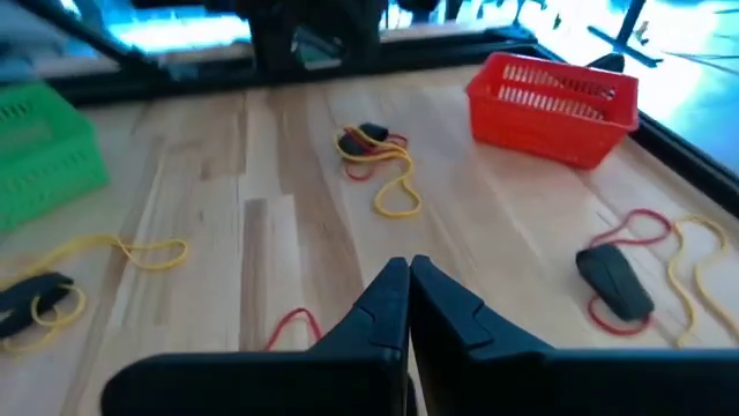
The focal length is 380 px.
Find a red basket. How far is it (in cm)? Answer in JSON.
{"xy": [535, 114], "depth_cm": 34.5}
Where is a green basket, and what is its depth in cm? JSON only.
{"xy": [52, 166], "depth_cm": 30.9}
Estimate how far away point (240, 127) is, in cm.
42.8
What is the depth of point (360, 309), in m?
0.07
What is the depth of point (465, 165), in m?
0.37
